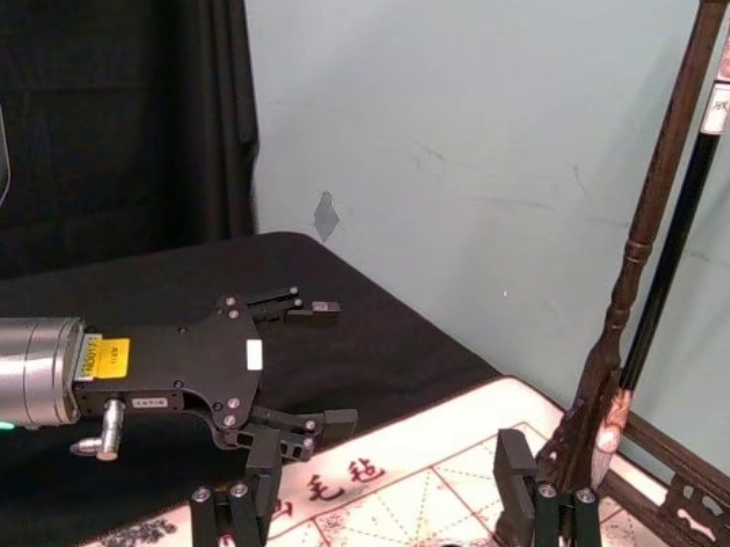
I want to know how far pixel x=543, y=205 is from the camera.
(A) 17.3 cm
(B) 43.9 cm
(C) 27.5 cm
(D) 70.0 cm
B
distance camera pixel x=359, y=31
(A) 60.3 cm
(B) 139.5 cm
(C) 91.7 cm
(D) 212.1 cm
A
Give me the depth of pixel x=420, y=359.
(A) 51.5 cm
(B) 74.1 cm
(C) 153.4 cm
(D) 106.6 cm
A
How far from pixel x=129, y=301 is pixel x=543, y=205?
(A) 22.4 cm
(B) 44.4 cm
B
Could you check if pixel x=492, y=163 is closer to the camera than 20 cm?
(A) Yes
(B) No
B
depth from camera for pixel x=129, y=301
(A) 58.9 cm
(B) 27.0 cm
A
